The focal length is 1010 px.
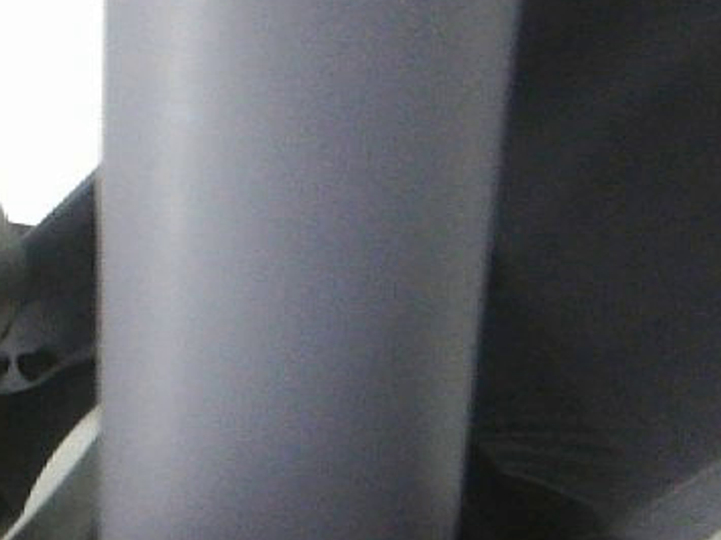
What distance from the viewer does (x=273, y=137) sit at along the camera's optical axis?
0.073 meters

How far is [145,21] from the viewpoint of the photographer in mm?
73

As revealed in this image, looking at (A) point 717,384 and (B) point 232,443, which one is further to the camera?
(A) point 717,384

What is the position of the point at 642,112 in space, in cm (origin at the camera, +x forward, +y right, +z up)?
(15.9, 4.3, 2.4)

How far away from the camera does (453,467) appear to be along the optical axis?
0.088 m

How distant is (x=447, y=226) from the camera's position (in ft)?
0.257

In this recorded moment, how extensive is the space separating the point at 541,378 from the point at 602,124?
4.1 cm

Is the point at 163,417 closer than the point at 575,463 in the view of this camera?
Yes

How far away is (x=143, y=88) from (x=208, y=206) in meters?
0.010

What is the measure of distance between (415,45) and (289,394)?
28 millimetres

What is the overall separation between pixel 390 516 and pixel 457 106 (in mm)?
34

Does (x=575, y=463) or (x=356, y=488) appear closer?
(x=356, y=488)

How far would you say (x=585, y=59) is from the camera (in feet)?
0.533

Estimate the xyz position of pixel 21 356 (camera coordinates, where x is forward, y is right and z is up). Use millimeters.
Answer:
(180, -61, -16)

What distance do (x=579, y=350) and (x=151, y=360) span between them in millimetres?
98

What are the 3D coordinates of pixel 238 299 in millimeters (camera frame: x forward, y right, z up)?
(76, -9, -2)

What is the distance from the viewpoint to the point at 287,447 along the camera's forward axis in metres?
0.079

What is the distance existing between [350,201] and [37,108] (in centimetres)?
18.9

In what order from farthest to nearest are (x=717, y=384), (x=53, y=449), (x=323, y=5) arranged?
(x=53, y=449) → (x=717, y=384) → (x=323, y=5)

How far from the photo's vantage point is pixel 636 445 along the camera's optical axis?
16.0cm

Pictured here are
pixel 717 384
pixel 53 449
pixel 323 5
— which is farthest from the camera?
pixel 53 449

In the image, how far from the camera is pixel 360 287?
7.7cm

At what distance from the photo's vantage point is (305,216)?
0.074 metres
